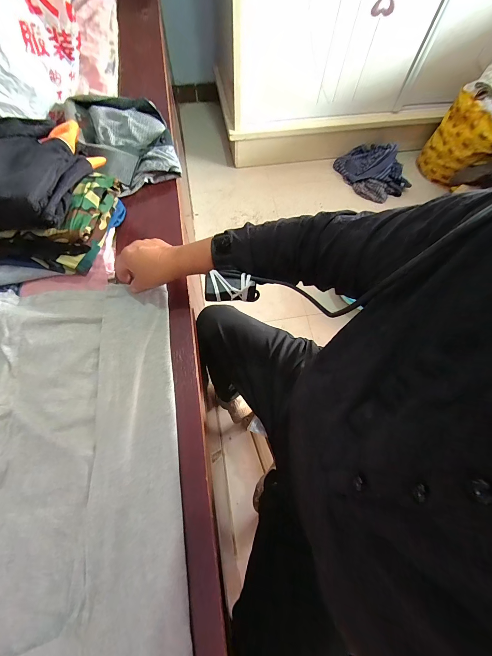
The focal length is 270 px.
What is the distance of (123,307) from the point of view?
0.424 meters

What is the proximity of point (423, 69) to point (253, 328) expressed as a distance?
1817 millimetres

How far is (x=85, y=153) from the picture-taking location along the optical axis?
45.0 centimetres

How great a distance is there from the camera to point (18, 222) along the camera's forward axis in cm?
35.3

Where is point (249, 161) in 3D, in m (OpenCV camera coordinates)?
(0.023, -0.974, 1.588)

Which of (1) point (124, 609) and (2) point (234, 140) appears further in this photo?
(2) point (234, 140)

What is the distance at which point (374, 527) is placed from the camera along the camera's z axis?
185mm

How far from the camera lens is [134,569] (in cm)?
30.8

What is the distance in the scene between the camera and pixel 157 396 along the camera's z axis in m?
0.382

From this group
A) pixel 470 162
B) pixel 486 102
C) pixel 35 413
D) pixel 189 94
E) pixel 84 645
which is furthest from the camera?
pixel 189 94

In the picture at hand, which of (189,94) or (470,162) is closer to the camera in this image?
(470,162)

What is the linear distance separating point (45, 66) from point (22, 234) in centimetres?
38.6

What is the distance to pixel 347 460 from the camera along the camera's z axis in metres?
0.215

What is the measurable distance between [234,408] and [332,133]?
5.232 feet

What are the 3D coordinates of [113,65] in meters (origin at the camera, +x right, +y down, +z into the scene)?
(-0.334, -0.663, 0.683)

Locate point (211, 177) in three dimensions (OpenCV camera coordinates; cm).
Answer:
(-18.8, -82.5, 148.3)

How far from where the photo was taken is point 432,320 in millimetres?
187

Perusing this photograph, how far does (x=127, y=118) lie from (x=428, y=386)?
0.687m

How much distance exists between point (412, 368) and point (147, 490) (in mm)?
331

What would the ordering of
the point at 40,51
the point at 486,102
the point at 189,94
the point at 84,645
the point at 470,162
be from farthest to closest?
the point at 189,94
the point at 470,162
the point at 486,102
the point at 40,51
the point at 84,645

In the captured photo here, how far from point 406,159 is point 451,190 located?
1.421ft

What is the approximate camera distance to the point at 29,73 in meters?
0.496

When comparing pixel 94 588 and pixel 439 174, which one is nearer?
pixel 94 588
